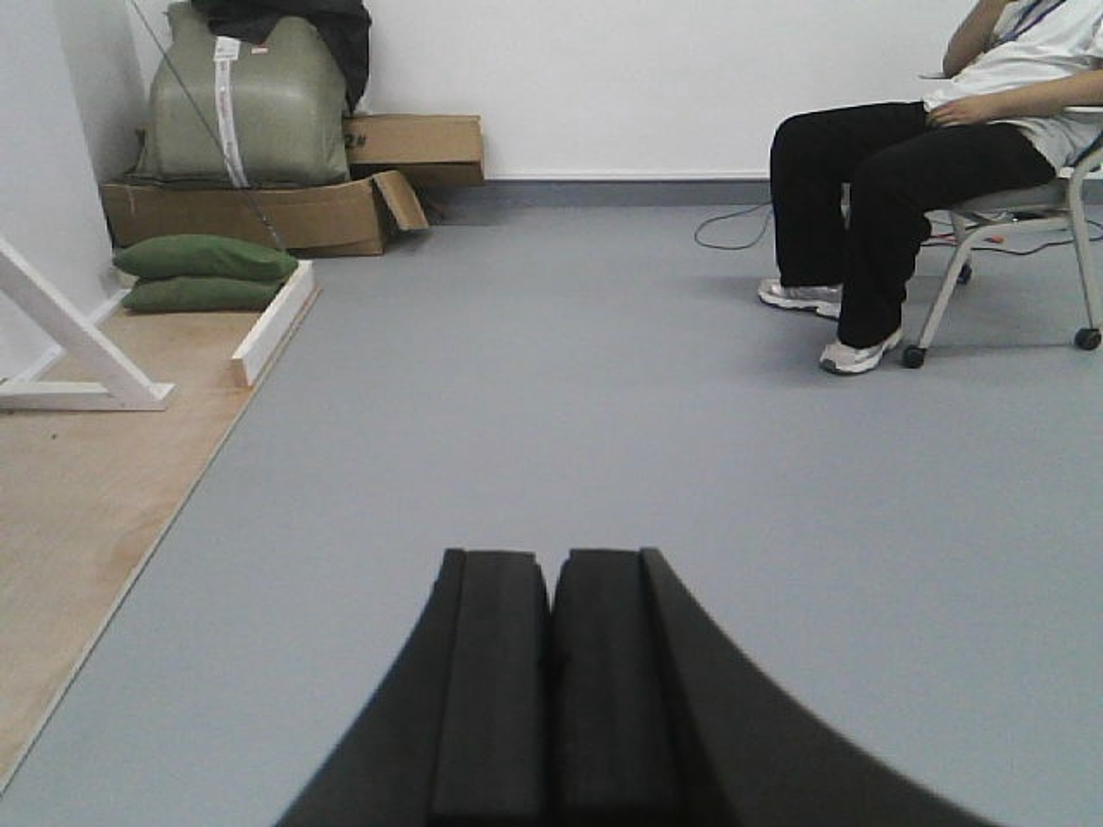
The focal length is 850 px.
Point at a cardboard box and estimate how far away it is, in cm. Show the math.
Position in the image: (435, 150)
Edge pixels: (413, 116), (413, 185)
Apparent span = 185 - 116 = 69 px
Physical span ≈ 23.4 cm
Distance from the camera = focal length * physical span / apparent span = 850 * 23.4 / 69 = 288.3 cm
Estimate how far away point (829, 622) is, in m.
1.367
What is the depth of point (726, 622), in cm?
134.6
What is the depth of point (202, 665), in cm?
129.6
